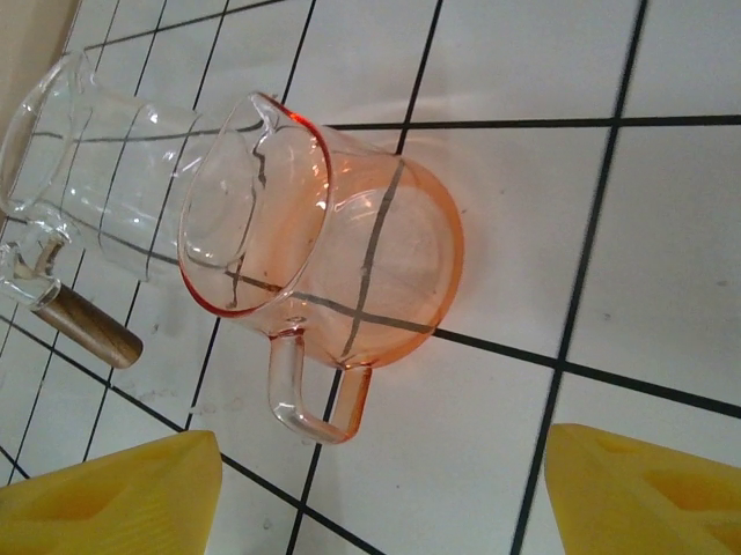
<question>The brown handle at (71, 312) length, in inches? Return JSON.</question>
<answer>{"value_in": 2.3}</answer>
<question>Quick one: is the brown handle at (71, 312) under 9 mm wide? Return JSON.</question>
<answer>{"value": false}</answer>
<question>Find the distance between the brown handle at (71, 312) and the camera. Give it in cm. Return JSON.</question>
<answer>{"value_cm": 23.8}</answer>
